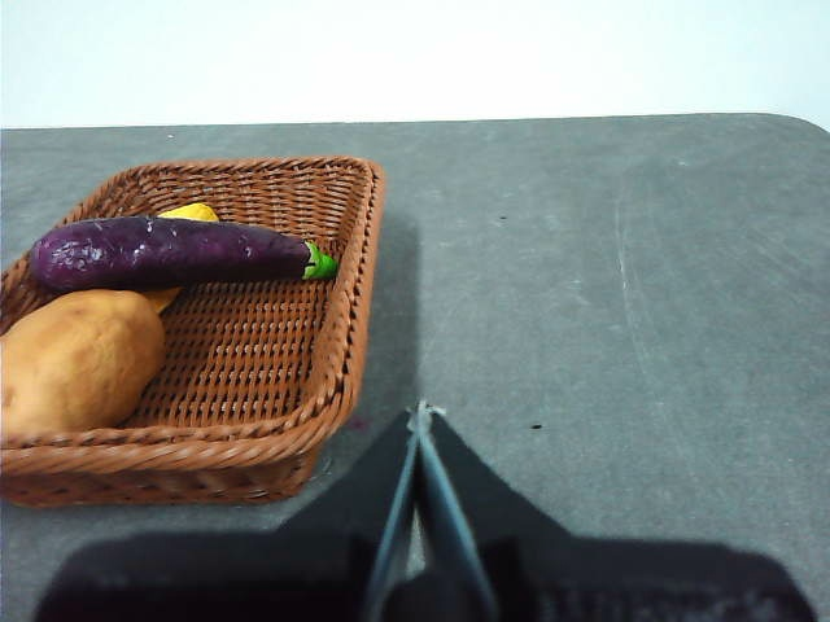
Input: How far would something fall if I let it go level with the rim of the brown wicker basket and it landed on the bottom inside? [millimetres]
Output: Approximately 52 millimeters.
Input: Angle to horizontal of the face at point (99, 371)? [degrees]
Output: Approximately 64 degrees.
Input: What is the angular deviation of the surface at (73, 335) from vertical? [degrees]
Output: Approximately 71 degrees.
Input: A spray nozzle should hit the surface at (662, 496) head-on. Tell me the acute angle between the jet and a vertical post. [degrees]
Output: Approximately 0 degrees.
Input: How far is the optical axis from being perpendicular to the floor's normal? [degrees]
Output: Approximately 35 degrees.
